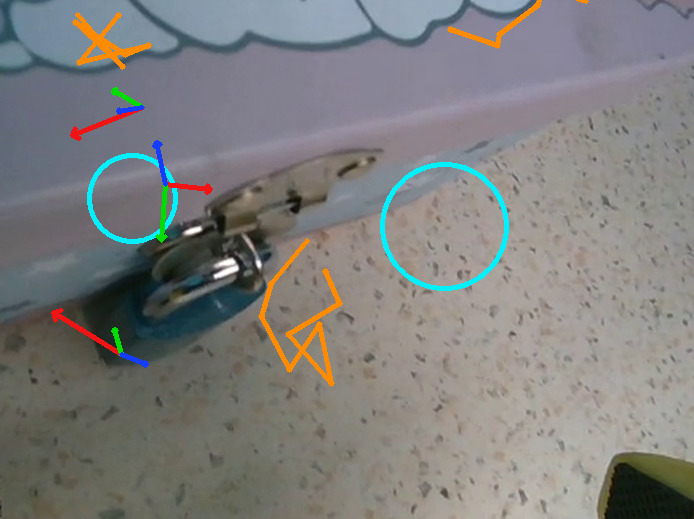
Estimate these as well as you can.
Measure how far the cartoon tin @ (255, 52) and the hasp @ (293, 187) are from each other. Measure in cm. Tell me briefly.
Around 1.7 cm.
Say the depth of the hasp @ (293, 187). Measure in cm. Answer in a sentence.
The depth is 6.9 cm.
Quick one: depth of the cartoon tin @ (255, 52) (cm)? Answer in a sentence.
It's about 5.7 cm away.
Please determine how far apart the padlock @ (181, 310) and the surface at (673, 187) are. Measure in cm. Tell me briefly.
20.2 cm or so.
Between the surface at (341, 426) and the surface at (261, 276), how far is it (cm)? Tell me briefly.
roughly 6.1 cm
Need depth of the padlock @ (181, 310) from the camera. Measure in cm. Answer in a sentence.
I'd estimate 9.2 cm.
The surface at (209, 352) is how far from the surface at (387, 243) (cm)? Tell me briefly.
Looks like 5.5 cm.
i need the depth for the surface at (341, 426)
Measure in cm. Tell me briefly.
About 13.5 cm from the camera.
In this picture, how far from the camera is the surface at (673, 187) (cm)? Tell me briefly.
Depth: 23.3 cm.
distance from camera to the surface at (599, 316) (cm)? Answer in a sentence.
The camera is 19.1 cm from the surface at (599, 316).
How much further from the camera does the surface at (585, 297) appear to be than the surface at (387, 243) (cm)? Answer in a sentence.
The surface at (585, 297) sits 3.4 cm further back.
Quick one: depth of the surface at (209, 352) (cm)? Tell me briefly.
Estimated at 12.4 cm.
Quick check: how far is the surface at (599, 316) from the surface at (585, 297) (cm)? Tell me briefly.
Around 0.7 cm, point to point.
